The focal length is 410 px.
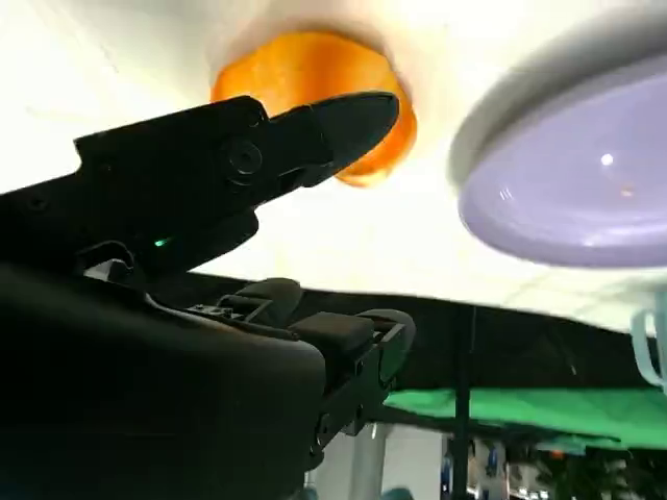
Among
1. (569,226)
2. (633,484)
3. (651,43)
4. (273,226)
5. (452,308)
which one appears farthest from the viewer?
(633,484)

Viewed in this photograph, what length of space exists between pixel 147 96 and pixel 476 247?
0.280m

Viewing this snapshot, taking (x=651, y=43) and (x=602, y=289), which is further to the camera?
(x=602, y=289)

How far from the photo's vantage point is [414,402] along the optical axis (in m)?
0.825

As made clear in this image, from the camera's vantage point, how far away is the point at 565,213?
282 mm

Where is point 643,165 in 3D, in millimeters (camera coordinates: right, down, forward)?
(175, -50, 228)

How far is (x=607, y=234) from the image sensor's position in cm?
28.8

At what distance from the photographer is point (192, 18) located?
0.604 feet

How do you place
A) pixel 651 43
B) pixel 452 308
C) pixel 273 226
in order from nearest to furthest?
pixel 651 43
pixel 273 226
pixel 452 308

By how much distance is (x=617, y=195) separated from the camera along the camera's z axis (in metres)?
0.256

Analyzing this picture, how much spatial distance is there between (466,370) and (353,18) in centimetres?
72.5

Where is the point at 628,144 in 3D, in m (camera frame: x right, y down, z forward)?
(0.157, -0.058, 0.215)

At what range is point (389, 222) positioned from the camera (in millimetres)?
341

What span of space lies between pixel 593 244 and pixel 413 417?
0.827 metres

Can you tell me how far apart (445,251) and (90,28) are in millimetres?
308

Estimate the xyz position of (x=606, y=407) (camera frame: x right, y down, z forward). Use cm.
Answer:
(50.9, 28.9, 75.6)

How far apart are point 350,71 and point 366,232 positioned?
7.62 inches

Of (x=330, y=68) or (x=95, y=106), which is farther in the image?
(x=95, y=106)

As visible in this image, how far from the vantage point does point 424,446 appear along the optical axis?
1.616 metres

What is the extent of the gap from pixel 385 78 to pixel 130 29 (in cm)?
12.5

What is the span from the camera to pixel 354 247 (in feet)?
1.316

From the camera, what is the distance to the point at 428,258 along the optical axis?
40.2 centimetres
